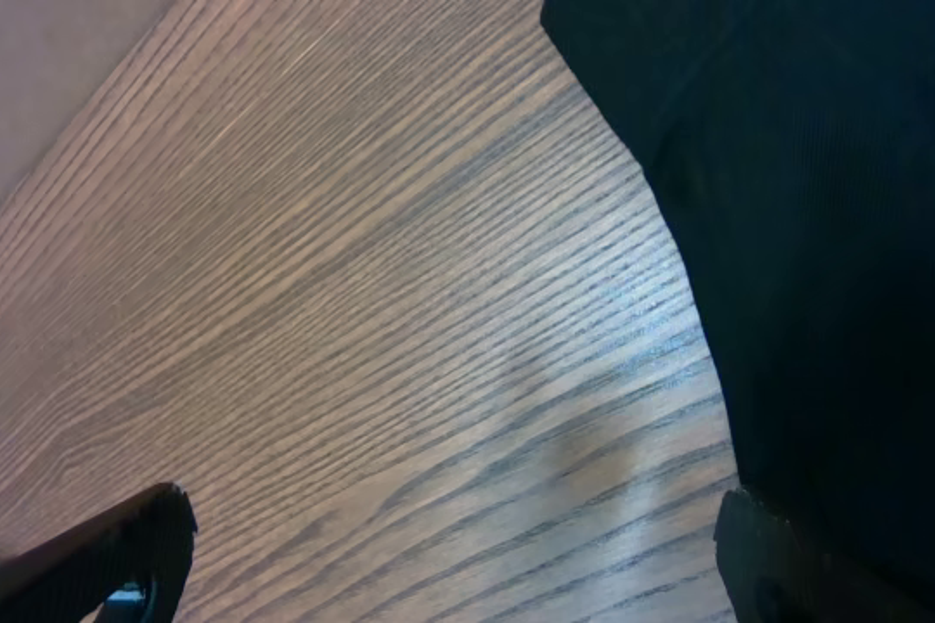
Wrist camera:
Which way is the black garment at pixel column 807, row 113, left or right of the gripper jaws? Right.
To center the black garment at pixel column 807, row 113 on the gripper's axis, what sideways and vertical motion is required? Right 3.6 inches; up 2.3 inches.
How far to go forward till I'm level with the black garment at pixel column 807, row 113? 3.1 inches.
